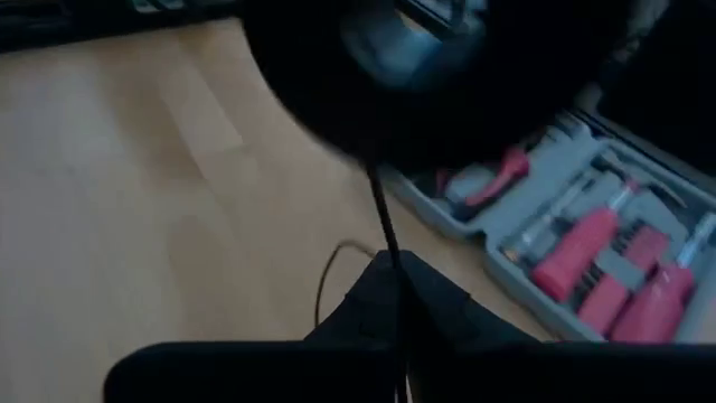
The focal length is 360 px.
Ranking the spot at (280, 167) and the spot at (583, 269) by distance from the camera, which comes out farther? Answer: spot at (280, 167)
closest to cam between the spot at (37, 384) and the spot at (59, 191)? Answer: spot at (37, 384)
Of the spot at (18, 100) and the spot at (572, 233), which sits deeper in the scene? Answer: spot at (18, 100)
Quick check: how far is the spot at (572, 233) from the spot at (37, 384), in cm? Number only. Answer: 33.7
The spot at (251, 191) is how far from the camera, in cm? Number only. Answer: 27.8
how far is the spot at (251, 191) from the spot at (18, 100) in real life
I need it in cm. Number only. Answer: 22.6
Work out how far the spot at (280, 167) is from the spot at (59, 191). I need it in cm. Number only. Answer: 15.6
